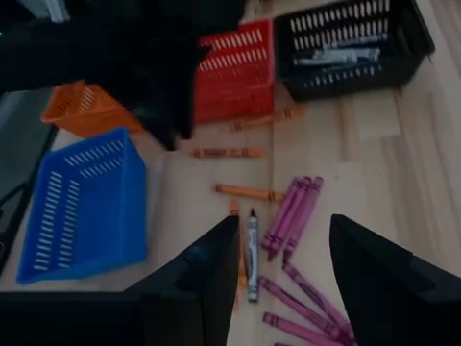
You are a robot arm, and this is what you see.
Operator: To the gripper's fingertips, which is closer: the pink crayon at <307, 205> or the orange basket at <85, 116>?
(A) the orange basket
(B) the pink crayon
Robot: B
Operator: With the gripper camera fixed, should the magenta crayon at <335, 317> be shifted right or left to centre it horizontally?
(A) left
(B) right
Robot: A
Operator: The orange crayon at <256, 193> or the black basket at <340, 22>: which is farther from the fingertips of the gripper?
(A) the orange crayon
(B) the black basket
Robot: B
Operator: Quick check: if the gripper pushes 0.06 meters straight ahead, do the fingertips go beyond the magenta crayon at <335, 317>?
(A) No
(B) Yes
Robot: A
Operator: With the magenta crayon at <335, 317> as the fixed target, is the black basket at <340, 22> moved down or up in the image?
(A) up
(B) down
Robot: B
